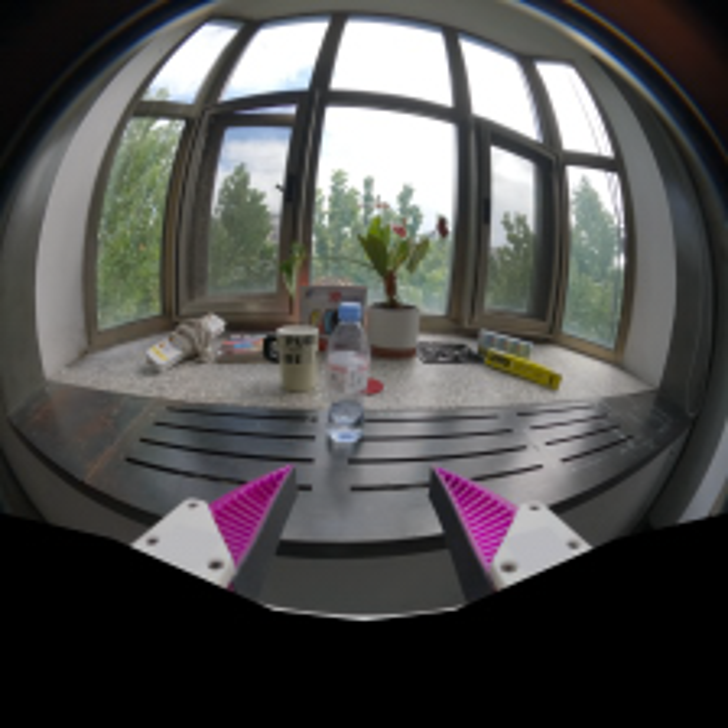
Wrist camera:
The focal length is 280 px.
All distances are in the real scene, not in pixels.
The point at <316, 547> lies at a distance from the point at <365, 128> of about 1.444 m.
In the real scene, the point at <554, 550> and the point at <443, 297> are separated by 1.296 m, point to point.
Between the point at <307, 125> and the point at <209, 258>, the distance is 0.728 m.
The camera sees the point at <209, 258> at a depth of 1.072 m.
